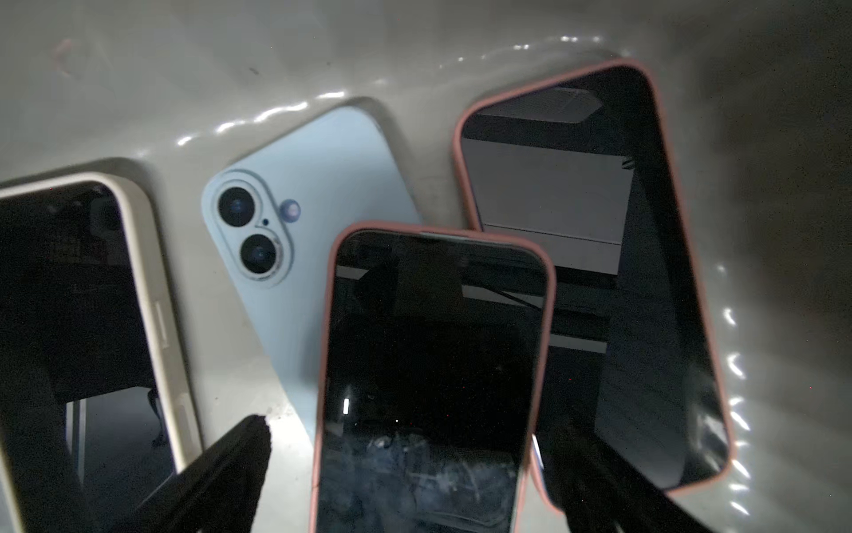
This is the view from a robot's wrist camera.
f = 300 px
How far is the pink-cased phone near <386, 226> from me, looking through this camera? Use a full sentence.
From the viewpoint of this photo, the pink-cased phone near <386, 226> is 97mm away.

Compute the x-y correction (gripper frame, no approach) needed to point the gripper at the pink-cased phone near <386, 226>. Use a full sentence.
To center the pink-cased phone near <386, 226> on the tool axis, the gripper moves 10mm left and 54mm up.

